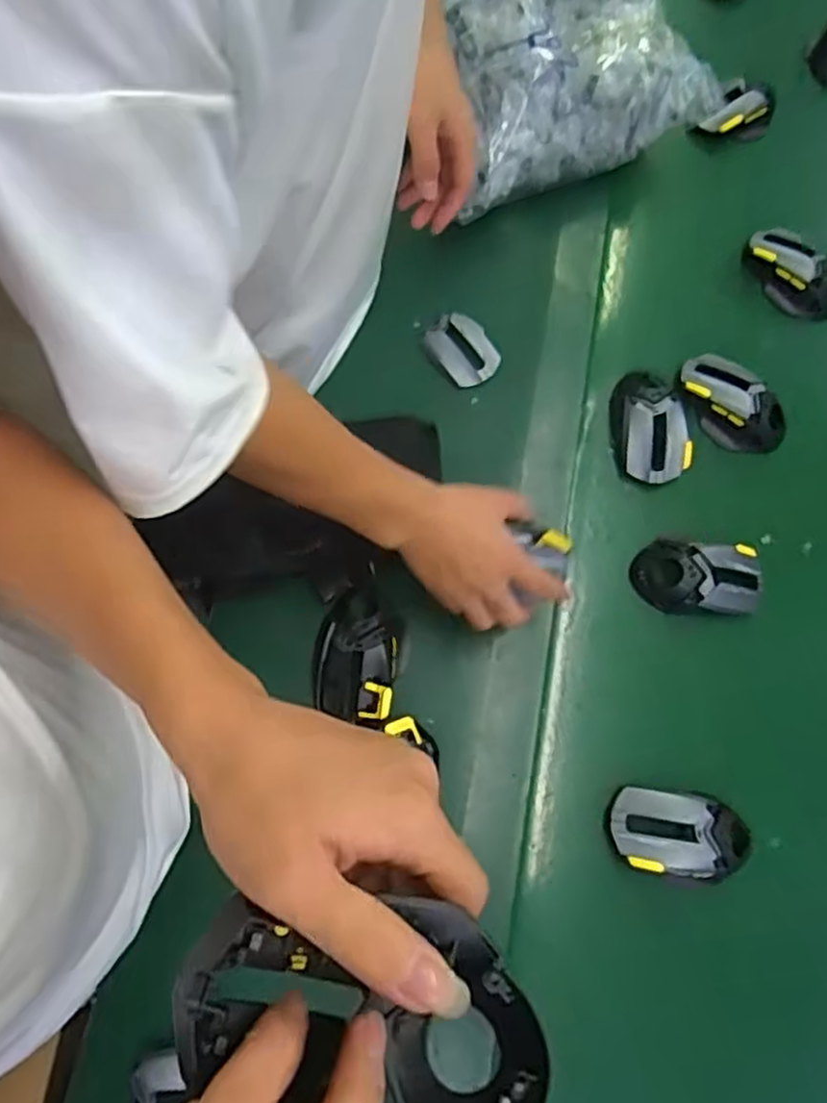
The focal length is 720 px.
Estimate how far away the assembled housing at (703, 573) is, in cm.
66.0
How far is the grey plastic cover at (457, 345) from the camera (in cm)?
72.6
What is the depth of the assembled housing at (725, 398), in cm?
72.0
